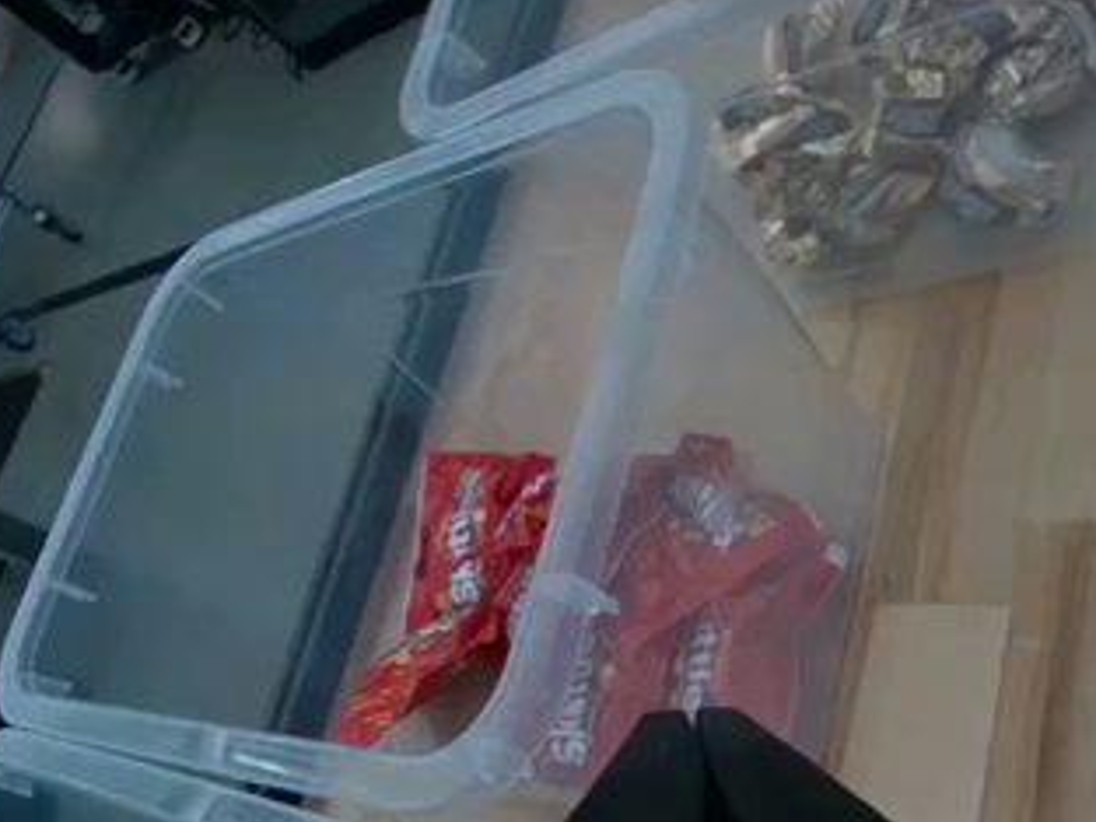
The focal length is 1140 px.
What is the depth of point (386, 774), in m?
0.231
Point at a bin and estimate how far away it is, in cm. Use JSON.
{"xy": [428, 267], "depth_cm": 40.9}
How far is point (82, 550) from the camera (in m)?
0.390
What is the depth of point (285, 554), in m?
0.487
